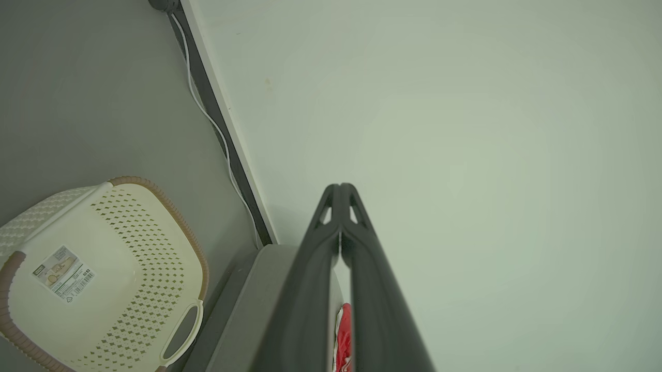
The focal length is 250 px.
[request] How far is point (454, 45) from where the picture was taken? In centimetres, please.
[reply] 34.5 centimetres.
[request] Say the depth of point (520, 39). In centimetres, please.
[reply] 32.7 centimetres.
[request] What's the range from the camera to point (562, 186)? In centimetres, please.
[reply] 40.4 centimetres.
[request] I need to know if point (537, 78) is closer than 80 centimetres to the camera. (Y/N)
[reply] Y.
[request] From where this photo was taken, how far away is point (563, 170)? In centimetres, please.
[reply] 39.1 centimetres.
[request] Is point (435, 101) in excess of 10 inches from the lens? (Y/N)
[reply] Y.
